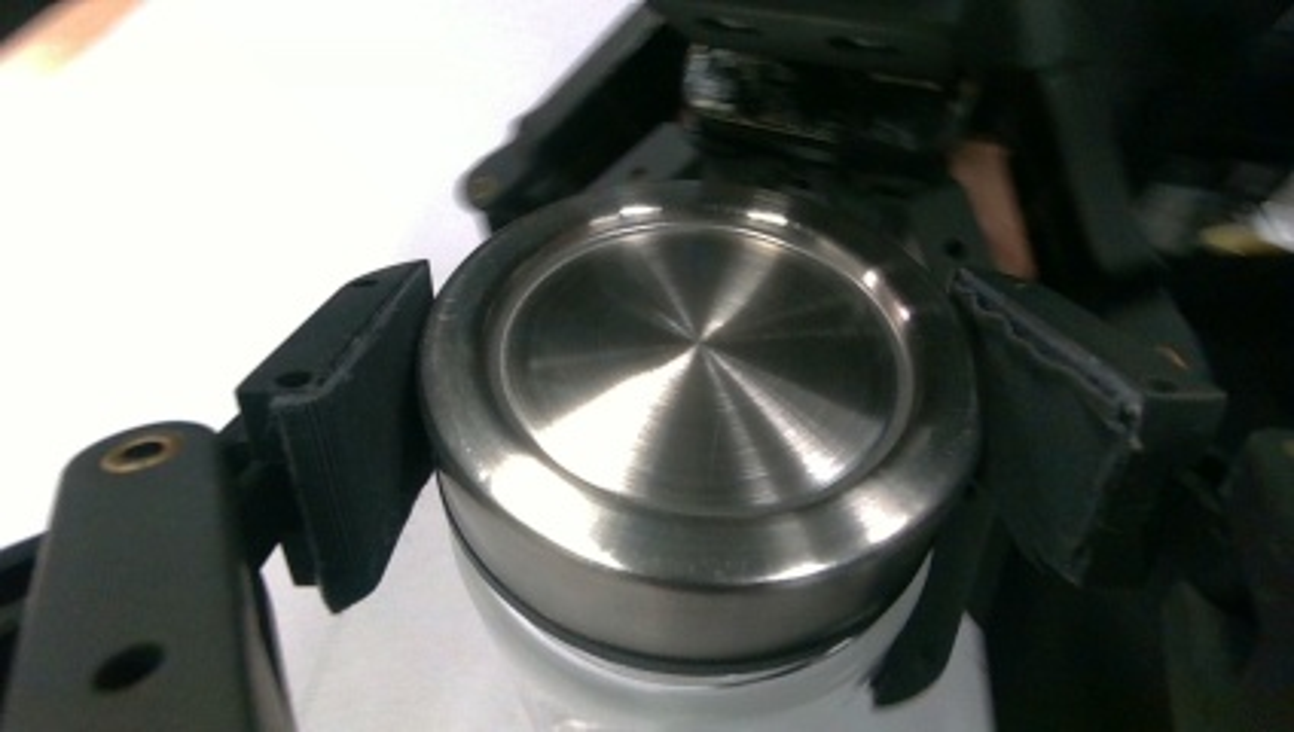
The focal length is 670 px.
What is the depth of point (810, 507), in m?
0.07
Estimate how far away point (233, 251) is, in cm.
31.8
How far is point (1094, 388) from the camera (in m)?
0.07
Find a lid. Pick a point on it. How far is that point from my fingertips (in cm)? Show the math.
Where the fingertips would meet: at (676, 337), depth ~ 10.8 cm
Lid: at (697, 385), depth ~ 8.1 cm
Ahead = object depth - fingertip depth = 8.1 - 10.8 = -2.7 cm
Right of the fingertips ~ 0.1 cm
Down from the fingertips ~ 0.7 cm
Distance = sqrt(ahead**2 + right**2 + down**2) = sqrt((-2.7)**2 + 0.1**2 + 0.7**2) = 2.8 cm
